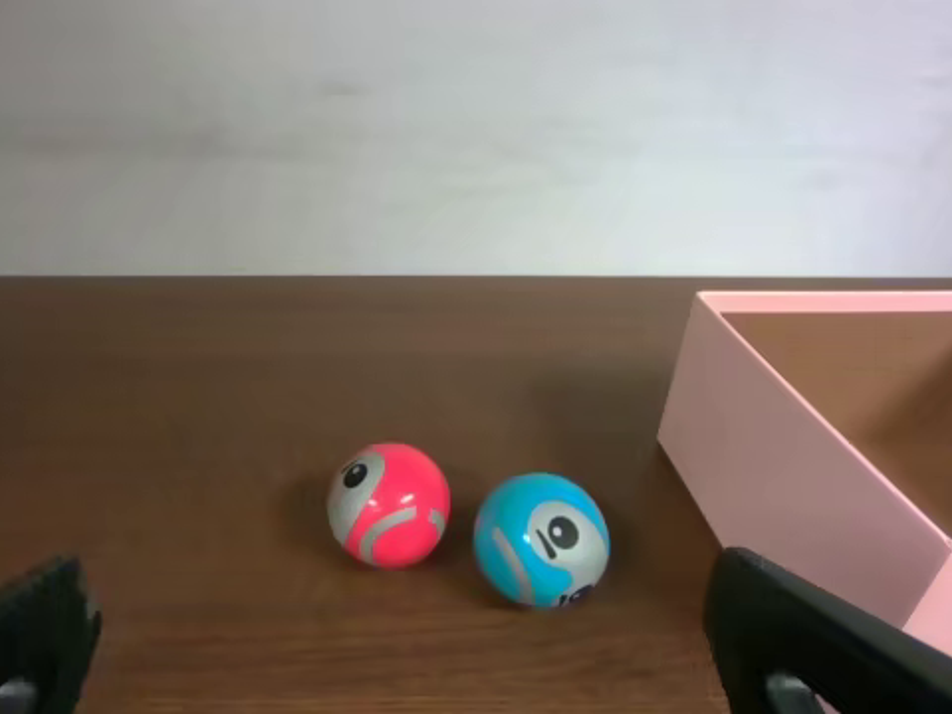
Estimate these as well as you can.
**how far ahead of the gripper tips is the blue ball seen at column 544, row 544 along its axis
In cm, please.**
Roughly 13.4 cm ahead of the tips.

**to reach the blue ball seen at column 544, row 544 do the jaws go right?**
Yes.

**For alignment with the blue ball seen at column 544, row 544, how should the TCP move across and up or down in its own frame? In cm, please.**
Go 5.7 cm right and 11.4 cm down.

